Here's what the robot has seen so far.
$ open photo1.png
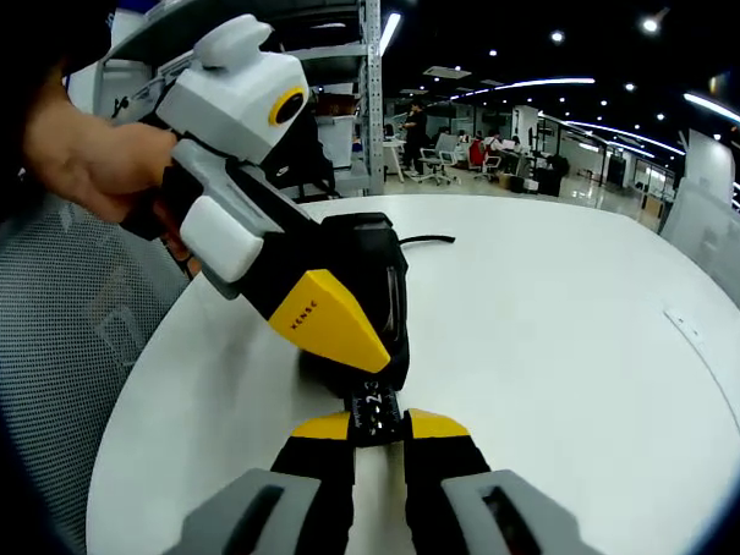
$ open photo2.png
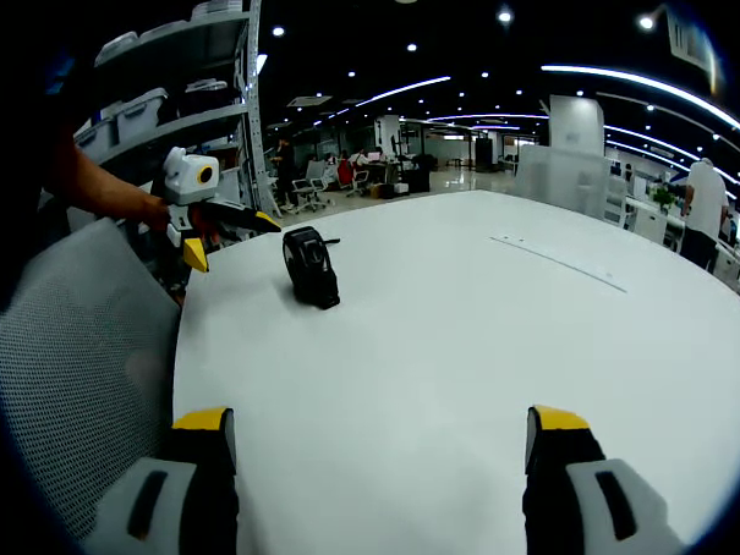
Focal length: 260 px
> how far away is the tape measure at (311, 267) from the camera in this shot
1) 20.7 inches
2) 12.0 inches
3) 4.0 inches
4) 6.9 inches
2) 12.0 inches
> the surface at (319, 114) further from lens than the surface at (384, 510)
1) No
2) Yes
2) Yes
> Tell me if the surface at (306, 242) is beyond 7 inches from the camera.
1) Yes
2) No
1) Yes
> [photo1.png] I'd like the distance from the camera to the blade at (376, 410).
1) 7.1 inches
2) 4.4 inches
2) 4.4 inches
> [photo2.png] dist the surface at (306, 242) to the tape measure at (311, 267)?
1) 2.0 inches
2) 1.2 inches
2) 1.2 inches
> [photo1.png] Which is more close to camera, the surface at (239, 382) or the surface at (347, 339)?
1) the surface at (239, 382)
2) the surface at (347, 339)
2) the surface at (347, 339)
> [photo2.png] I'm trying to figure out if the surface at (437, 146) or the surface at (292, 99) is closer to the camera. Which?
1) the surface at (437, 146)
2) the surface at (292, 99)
2) the surface at (292, 99)
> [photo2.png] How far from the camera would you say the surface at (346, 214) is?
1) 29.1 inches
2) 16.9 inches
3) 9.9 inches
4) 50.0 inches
1) 29.1 inches
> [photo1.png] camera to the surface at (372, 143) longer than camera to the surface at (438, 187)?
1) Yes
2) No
2) No
